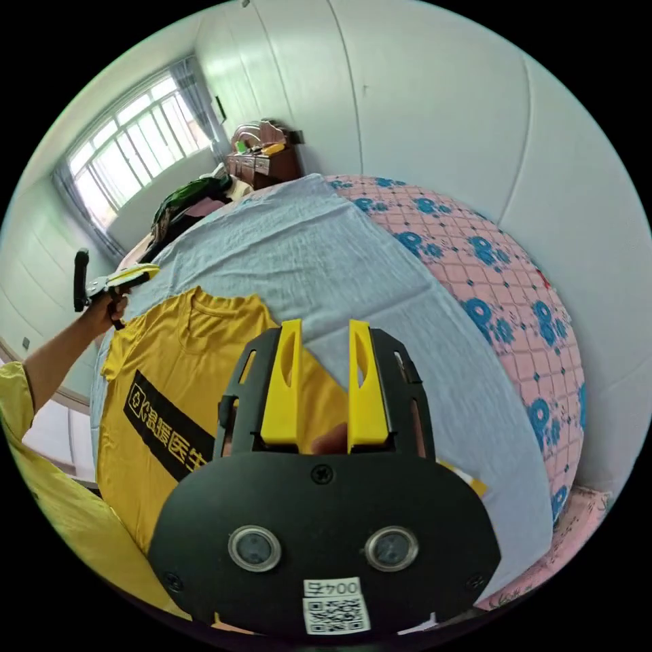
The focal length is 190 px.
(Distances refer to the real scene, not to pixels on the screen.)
est. distance point (x=355, y=177) to point (x=403, y=228):
36.2 cm
point (x=222, y=298) / point (x=458, y=185) distance:
67.0 cm
Distance (point (x=329, y=279), point (x=407, y=289)):
13.1 cm
point (x=458, y=185) depth estimate:
36.0 cm
farther object (point (x=407, y=289) | point (x=355, y=177)):
point (x=355, y=177)
range offset point (x=432, y=206) behind point (x=329, y=279):
7.2 cm
point (x=222, y=298) distance from lens:
34.4 cm
measured depth of point (x=403, y=228):
35.8 cm
